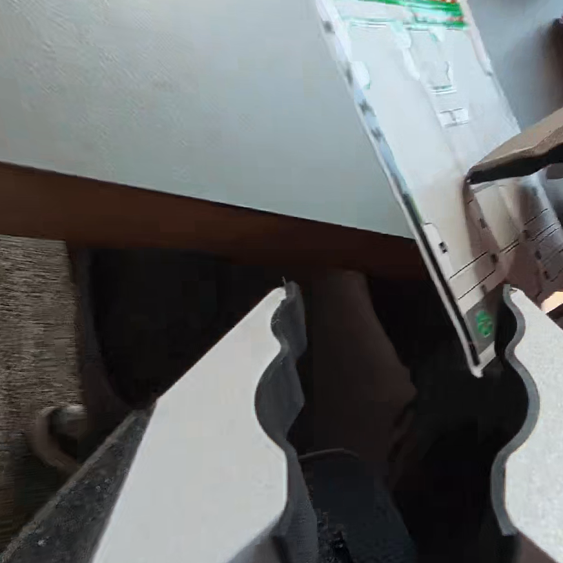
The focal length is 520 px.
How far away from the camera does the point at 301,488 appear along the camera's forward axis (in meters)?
0.08

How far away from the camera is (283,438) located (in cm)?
9.4

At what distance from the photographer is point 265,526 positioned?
0.07 meters

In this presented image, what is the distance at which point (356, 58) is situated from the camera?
0.583 feet

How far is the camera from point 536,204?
0.769ft
